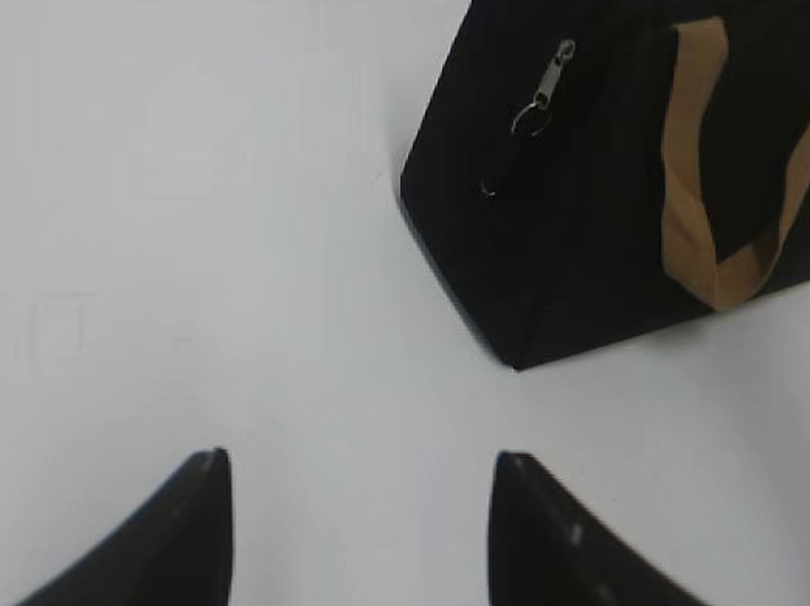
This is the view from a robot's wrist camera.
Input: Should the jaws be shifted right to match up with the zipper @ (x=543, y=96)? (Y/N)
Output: Y
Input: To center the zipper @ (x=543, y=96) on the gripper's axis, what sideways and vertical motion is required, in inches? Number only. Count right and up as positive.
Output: [3.5, 1.4]
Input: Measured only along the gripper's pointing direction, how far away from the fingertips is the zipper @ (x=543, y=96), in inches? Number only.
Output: 10.8
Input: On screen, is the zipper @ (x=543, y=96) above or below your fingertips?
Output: above
